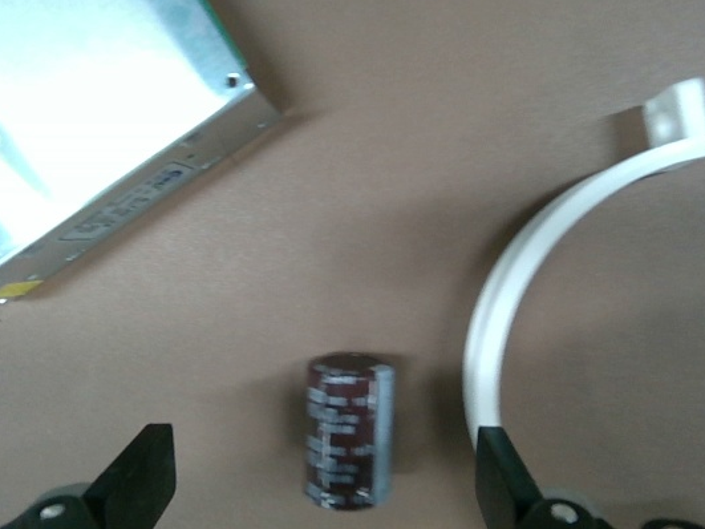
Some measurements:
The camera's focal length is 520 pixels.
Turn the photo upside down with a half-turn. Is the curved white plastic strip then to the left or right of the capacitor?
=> left
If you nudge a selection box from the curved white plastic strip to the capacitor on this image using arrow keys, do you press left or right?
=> left
